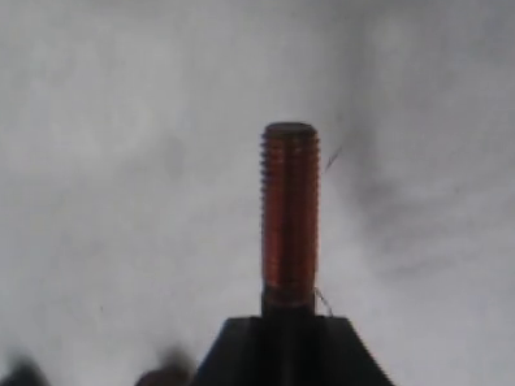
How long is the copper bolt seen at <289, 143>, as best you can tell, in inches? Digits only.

1.2

